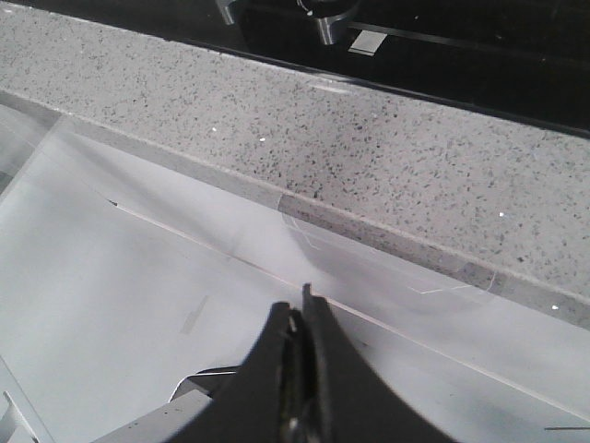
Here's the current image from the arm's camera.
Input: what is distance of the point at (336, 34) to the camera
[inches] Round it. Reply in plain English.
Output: Close to 12 in.
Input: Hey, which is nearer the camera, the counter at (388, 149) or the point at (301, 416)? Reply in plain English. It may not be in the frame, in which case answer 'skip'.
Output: The point at (301, 416) is the nearer one.
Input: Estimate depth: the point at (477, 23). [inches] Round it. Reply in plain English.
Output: I'd estimate 11 in.
